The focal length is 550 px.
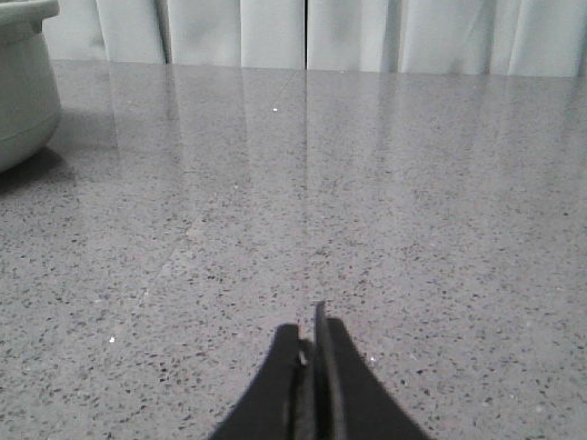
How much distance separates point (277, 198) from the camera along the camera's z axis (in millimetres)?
378

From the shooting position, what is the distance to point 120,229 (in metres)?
0.337

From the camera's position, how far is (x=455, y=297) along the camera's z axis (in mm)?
274

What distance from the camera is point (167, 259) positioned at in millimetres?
307

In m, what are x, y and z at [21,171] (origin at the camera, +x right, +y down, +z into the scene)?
(-0.204, -0.036, 0.417)

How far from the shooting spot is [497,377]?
225 mm

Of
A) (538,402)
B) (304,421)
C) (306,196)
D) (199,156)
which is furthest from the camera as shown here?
(199,156)

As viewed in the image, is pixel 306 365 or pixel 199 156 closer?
pixel 306 365

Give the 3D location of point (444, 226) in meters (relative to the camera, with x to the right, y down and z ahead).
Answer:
(0.094, 0.004, 0.341)

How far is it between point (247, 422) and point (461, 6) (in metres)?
0.708

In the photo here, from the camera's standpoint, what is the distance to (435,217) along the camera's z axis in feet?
1.155

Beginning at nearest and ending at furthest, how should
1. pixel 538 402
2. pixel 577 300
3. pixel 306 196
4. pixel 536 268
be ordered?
pixel 538 402
pixel 577 300
pixel 536 268
pixel 306 196

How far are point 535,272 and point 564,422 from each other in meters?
0.105

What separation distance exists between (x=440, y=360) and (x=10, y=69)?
323 mm

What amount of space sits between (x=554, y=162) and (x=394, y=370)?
0.287m

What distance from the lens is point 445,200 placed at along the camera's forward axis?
37.4cm

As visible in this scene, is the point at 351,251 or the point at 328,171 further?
the point at 328,171

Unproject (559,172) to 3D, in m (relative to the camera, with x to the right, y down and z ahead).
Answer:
(0.204, -0.036, 0.419)

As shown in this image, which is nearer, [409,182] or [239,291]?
[239,291]

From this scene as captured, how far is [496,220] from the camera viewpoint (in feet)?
1.138

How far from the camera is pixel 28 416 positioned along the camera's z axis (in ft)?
0.685

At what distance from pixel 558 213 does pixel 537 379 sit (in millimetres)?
165

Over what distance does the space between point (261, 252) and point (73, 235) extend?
11.5 centimetres
